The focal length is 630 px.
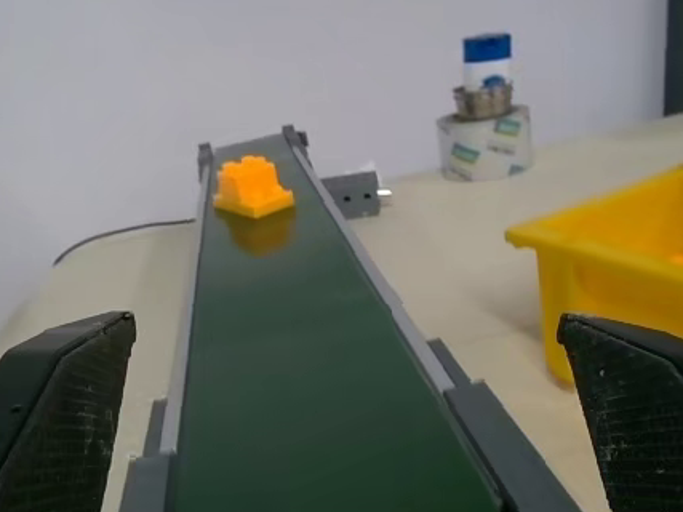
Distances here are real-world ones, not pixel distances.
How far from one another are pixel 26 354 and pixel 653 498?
3.22 inches

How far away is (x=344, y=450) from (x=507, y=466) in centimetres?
4.2

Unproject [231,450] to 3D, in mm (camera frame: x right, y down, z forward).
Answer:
(-29, 50, 160)

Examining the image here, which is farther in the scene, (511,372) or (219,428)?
(511,372)

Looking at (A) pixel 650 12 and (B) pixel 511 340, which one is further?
(A) pixel 650 12

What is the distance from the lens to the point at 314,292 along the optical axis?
0.823ft

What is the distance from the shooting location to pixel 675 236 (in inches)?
13.65

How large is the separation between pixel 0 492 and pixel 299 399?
0.418 ft

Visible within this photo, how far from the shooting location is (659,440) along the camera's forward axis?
8.0cm

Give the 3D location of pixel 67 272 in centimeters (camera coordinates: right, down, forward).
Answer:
(-27.4, 1.7, 61.4)

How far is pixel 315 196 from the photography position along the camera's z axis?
1.272 ft

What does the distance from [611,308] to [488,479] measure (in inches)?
6.09

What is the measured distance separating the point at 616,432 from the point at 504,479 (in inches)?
1.52

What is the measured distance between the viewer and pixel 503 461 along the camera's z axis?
0.433ft

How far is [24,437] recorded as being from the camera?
0.06 meters

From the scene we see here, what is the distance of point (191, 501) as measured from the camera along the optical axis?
0.465 ft

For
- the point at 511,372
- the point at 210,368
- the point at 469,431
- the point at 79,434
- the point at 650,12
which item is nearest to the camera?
the point at 79,434

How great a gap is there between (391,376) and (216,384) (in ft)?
0.18

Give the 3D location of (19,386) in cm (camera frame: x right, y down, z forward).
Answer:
(-3.7, 1.5, 6.9)

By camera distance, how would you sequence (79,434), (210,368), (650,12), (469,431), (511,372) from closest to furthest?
(79,434)
(469,431)
(210,368)
(511,372)
(650,12)

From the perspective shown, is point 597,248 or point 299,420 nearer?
point 299,420

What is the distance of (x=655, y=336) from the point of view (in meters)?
0.09

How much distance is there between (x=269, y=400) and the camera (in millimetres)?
181
